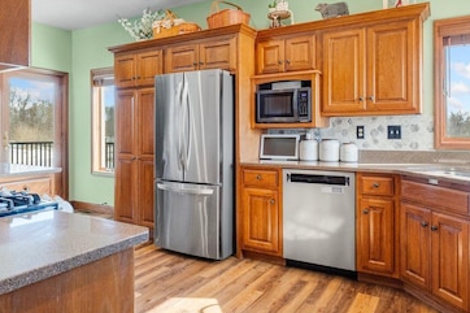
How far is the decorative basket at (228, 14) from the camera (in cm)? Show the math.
Opposite edges: (206, 19), (250, 14)
True span ≈ 41.0 cm
Apparent span = √((250 - 206)² + (19 - 14)²) = 44 px
Focal length ≈ 380 px
Distance = focal length · true span / apparent span = 380 · 41.0 / 44 = 354.1 cm
